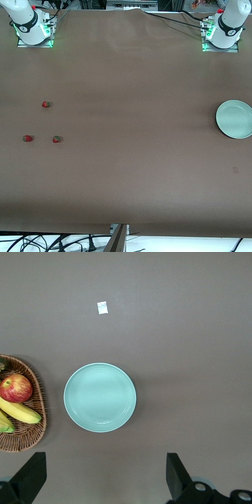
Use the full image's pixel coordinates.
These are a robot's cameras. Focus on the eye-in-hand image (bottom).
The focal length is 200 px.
Query: Range to the brown wicker basket at pixel <18, 441> (mm)?
Result: 575
Query: What's the as-the-crow-flies distance from the small tag at pixel <102, 307> to the brown wicker basket at pixel <18, 441> (mm)?
Result: 447
Query: Distance of the pale mint-green plate at pixel <100, 397> from the lens (mm)?
Result: 575
Query: How far is the small tag at pixel <102, 307> from where the picture was taken (mm)?
Result: 531
Query: Estimate the distance between the camera and pixel <161, 451>. Use mm.
Result: 618
Query: The pale mint-green plate at pixel <100, 397> from pixel <229, 431>, distance (mm)?
Result: 396
Query: Estimate the camera's range to pixel <229, 431>. Use mm.
Result: 612
